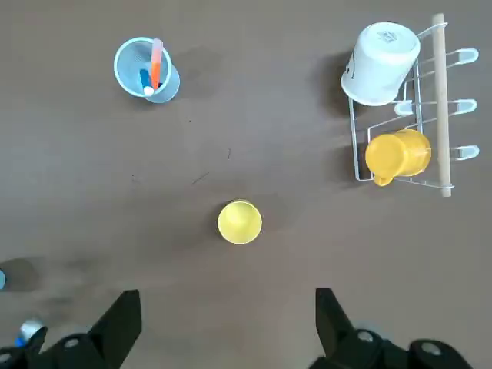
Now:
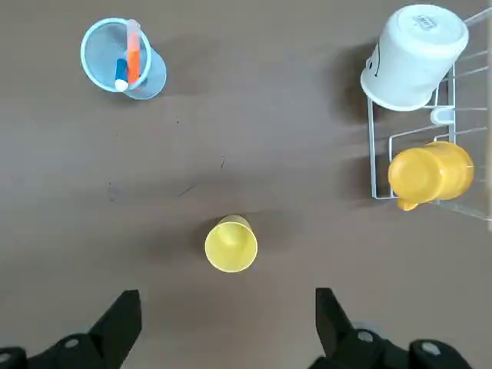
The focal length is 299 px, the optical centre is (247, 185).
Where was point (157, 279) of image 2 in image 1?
[175, 257]
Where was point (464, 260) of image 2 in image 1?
[434, 230]
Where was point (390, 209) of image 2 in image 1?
[370, 188]
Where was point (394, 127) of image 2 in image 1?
[371, 119]
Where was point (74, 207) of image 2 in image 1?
[102, 197]
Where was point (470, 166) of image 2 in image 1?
[429, 148]
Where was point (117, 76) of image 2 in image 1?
[143, 84]
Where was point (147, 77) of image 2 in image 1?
[167, 83]
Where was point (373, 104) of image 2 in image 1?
[353, 101]
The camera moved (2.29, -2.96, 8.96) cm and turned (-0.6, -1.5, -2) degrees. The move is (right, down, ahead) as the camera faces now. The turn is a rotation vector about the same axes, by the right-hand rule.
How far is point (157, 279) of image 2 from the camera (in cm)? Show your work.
Match in image 1: (175, 257)
Lens distortion: small
With the camera's turn undone = (175, 257) rotated by (0.6, 1.5, 2) degrees = (181, 251)
Parallax in y = 251 − 279 = -28 px
Pixels from centre = 251 − 185 = 66 px
Depth = (focal length × move down − pixels from centre × move ahead) / parallax = (299 × (-2.96) − 66 × 8.96) / (-28) = (-885.04 − 591.36) / (-28) = -1476.4 / (-28) = 52.7 cm
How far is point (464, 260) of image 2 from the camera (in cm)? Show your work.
Match in image 1: (434, 230)
Lens distortion: small
With the camera's turn undone = (434, 230) rotated by (0.6, 1.5, 2) degrees = (443, 234)
Parallax in y = 234 − 260 = -26 px
Pixels from centre = 234 − 185 = 49 px
Depth = (focal length × move down − pixels from centre × move ahead) / parallax = (299 × (-2.96) − 49 × 8.96) / (-26) = (-885.04 − 439.04) / (-26) = -1324.08 / (-26) = 50.9 cm
